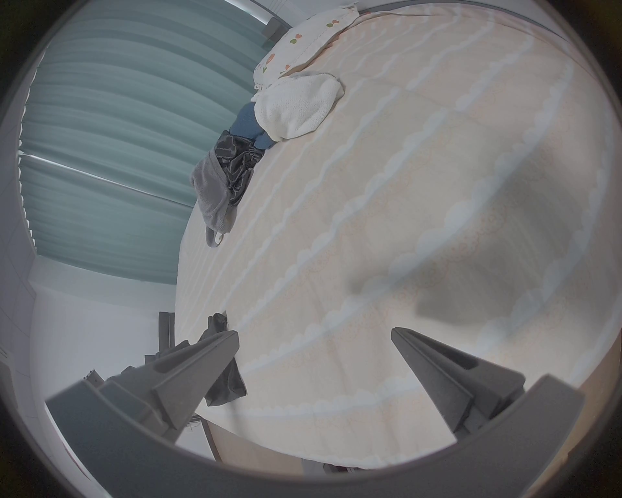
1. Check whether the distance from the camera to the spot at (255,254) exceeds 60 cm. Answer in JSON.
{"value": false}
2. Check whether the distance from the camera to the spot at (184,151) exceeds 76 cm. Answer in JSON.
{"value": true}
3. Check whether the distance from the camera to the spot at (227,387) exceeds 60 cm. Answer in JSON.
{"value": false}
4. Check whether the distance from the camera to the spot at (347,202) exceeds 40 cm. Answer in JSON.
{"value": false}
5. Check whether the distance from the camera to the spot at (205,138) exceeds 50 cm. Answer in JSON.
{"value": true}
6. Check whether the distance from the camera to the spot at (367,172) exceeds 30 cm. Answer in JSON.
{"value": false}
